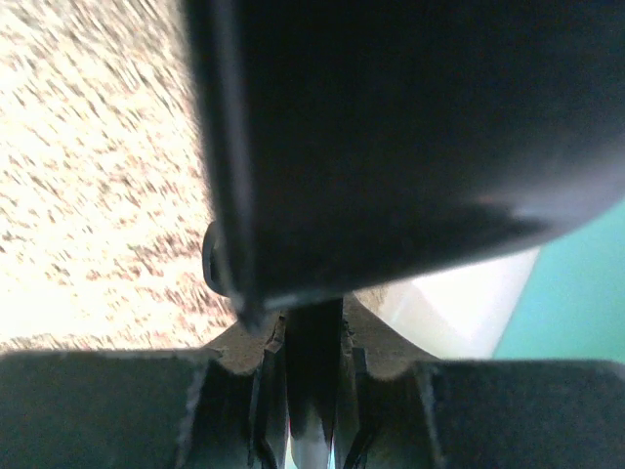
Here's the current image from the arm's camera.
Which is nearest the camera out of the surface at (188, 243) and the surface at (15, 181)?
I'd say the surface at (15, 181).
Compute the depth of the surface at (70, 151) in camera coordinates. [mm] A rough figure will do.
Around 132 millimeters.
Tell which is farther away: the surface at (156, 256) or the surface at (48, 208).
The more distant is the surface at (156, 256).
Is the surface at (124, 165) or is the surface at (144, 244) the farther one from the camera?
The surface at (144, 244) is the farther one.
